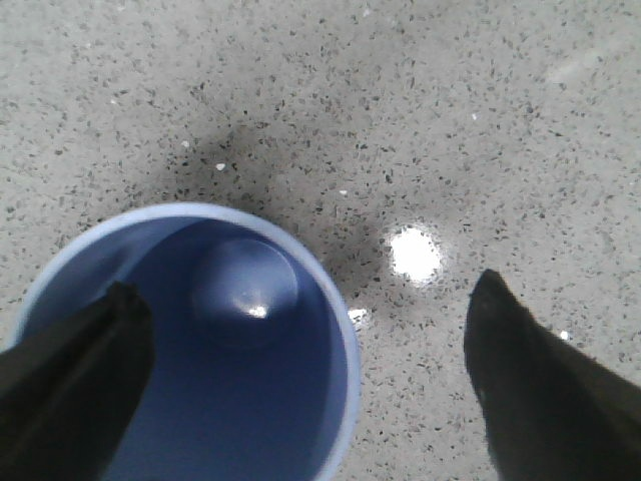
From the lens, point 505,427 is about 91 millimeters away.
From where the picture was taken, point 424,304 is about 216 millimeters away.
The camera sees point 219,418 at a depth of 152 millimeters.
The camera is separated from point 326,85 by 215 millimeters.
Point 128,52 lies at roughly 213 millimeters from the camera.
